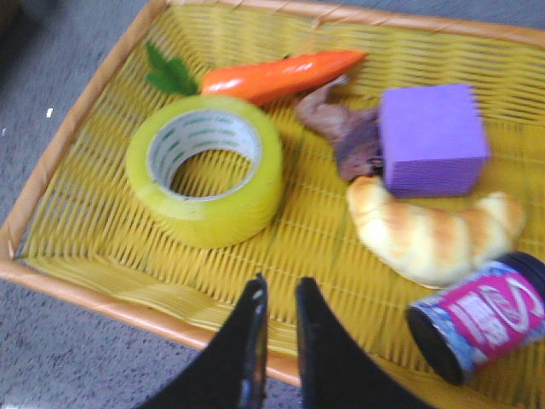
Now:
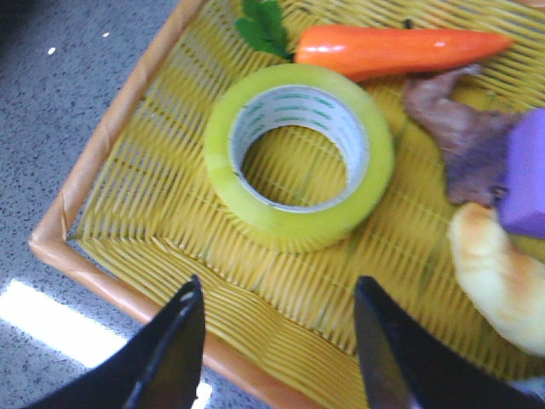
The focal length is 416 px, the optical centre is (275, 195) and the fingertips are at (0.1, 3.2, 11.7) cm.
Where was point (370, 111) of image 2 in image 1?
[260, 118]
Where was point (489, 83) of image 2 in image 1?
[362, 90]
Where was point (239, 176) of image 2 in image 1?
[158, 183]
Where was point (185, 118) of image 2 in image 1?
[115, 156]
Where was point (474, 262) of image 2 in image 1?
[364, 217]
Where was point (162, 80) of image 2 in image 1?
[90, 126]
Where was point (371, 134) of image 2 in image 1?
[262, 133]
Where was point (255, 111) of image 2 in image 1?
[170, 136]
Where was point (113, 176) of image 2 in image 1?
[53, 205]
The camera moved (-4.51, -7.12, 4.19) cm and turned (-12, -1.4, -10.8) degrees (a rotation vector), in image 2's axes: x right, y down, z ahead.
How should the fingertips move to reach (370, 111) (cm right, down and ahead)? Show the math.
In image 1: (260, 118)
Lens distortion: small
Without the rotation = (260, 118) rotated by (12, 1.4, 10.8) degrees = (294, 23)
Parallax in y = 23 - 111 = -88 px
Pixels from centre = 23 - 195 = -172 px
Depth = (focal length * move down - pixels from centre * move ahead) / parallax = (416 * (-7.12) - (-172) * 4.19) / (-88) = (-2961.92 - (-720.68)) / (-88) = -2241.24 / (-88) = 25.5 cm
Right of the camera = (x - centre x) * depth / focal length = (370 - 275) * 25.5 / 416 = 5.8 cm
Down from the camera = (y - centre y) * depth / focal length = (111 - 195) * 25.5 / 416 = -5.1 cm
From the fingertips = (right, down, depth) - fingertips = (5.8, -5.1, 25.5) - (0.1, 3.2, 11.7) = (5.7, -8.3, 13.8) cm
If I closed now, would that point be between the fingertips? no
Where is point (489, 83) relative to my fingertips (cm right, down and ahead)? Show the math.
In image 1: (362, 90)
Lens distortion: small
Without the rotation = (362, 90) rotated by (12, 1.4, 10.8) degrees = (408, 12)
Parallax in x = 408 - 489 = -81 px
Pixels from centre = 408 - 275 = 133 px
Depth = (focal length * move right - pixels from centre * move ahead) / parallax = (416 * (-4.51) - 133 * 4.19) / (-81) = (-1876.16 - 557.27) / (-81) = -2433.43 / (-81) = 30.0 cm
Right of the camera ~ 15.2 cm
Down from the camera ~ -8.0 cm
From the fingertips = (right, down, depth) - fingertips = (15.2, -8.0, 30.0) - (0.1, 3.2, 11.7) = (15.1, -11.2, 18.3) cm
If I closed now, would that point be between the fingertips? no
